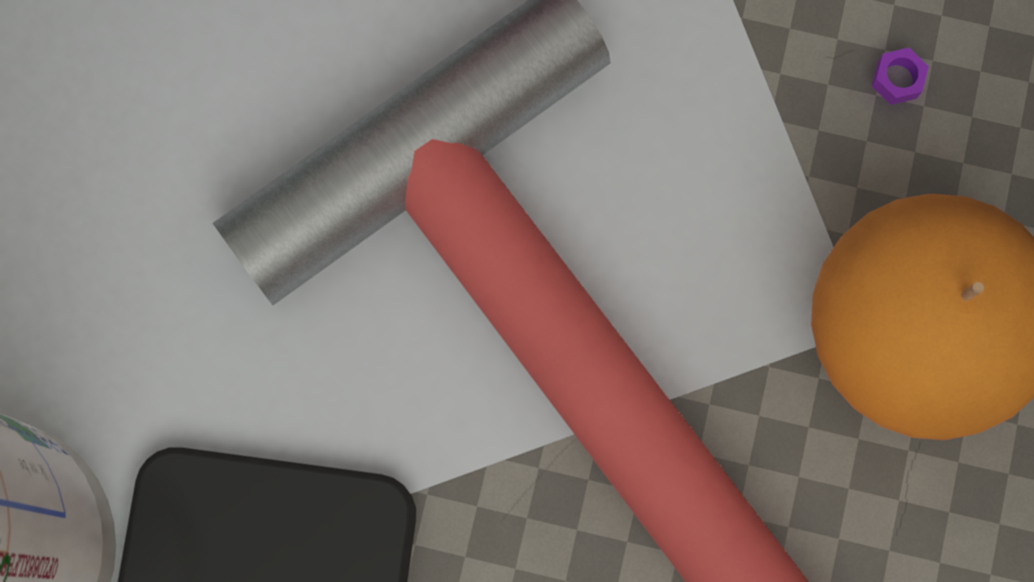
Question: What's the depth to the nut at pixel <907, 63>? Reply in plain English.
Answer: The depth of the nut at pixel <907, 63> is 17.9in.

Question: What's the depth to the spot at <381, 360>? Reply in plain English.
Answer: The depth of the spot at <381, 360> is 17.4in.

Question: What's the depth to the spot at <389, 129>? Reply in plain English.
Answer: The depth of the spot at <389, 129> is 16.8in.

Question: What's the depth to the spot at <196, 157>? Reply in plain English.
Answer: The depth of the spot at <196, 157> is 17.8in.

